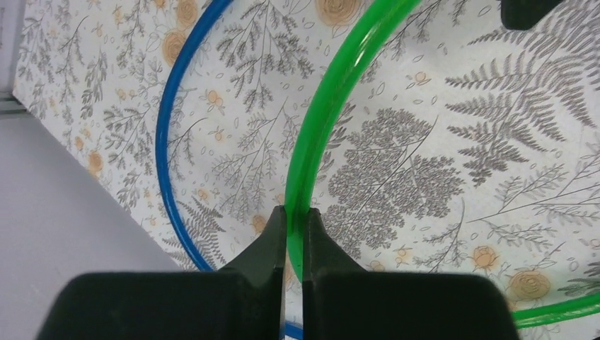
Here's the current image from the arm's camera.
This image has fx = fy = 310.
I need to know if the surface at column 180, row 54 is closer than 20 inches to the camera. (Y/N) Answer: Y
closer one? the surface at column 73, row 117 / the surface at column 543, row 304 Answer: the surface at column 543, row 304
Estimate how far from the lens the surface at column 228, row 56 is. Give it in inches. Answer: 11.9 inches
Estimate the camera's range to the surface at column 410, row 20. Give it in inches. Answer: 9.2 inches
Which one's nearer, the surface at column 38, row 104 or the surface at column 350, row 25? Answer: the surface at column 350, row 25
